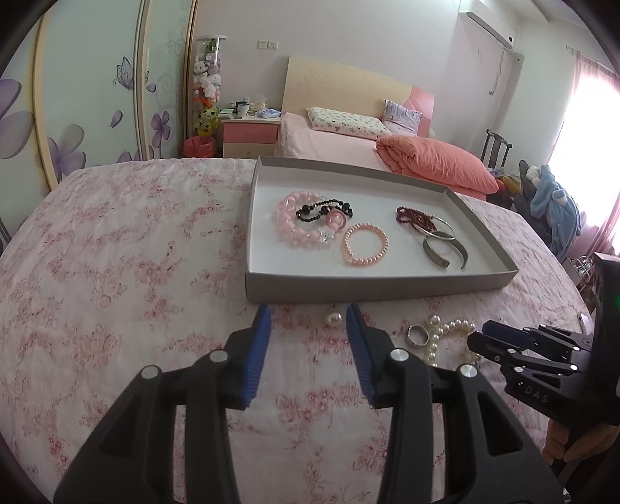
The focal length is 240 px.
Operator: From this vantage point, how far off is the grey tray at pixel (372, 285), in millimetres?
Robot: Approx. 174 mm
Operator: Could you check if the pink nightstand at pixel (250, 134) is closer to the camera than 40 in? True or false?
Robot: False
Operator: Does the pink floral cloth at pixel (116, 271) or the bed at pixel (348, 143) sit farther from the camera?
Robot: The bed
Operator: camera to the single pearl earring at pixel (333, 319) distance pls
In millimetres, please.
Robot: Approx. 169 mm
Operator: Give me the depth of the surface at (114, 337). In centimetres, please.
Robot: Approx. 12.4 cm
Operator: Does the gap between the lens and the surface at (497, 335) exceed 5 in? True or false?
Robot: True
